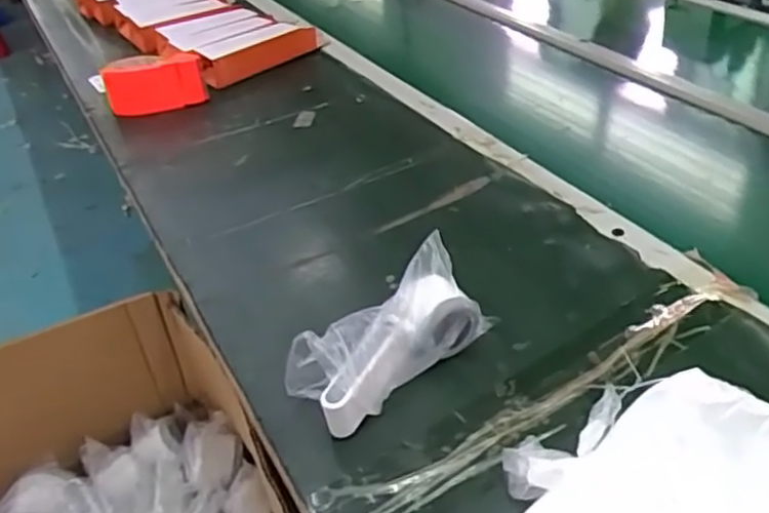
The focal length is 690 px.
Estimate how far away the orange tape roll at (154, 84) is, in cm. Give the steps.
Edge pixels: (105, 93), (201, 73)
True size ≈ 15.2 cm
Apparent size = √((201 − 105)² + (93 − 73)²) = 98 px
Depth = focal length × true size ÷ apparent size = 690 × 15.2 ÷ 98 = 107.0 cm
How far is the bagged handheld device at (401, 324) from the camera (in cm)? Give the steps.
Edge pixels: (289, 395), (453, 269)
True size ≈ 17.9 cm
Apparent size = √((453 − 289)² + (395 − 269)²) = 207 px
Depth = focal length × true size ÷ apparent size = 690 × 17.9 ÷ 207 = 59.7 cm
